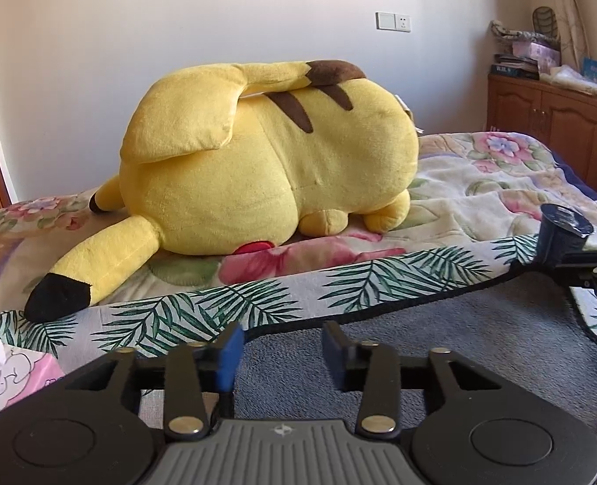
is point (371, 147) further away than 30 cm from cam yes
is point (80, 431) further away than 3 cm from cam yes
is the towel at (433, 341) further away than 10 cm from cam yes
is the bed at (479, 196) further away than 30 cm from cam yes
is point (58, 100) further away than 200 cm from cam no
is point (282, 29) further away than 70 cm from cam yes
